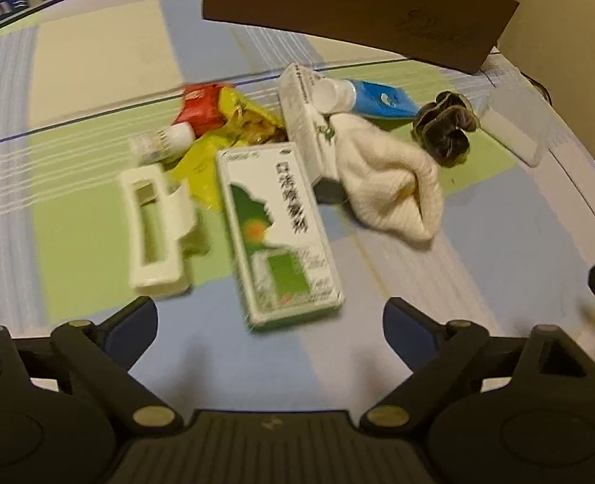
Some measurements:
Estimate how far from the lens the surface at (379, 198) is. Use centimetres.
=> 26.7 centimetres
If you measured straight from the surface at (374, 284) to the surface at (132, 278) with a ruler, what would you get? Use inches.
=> 6.3 inches
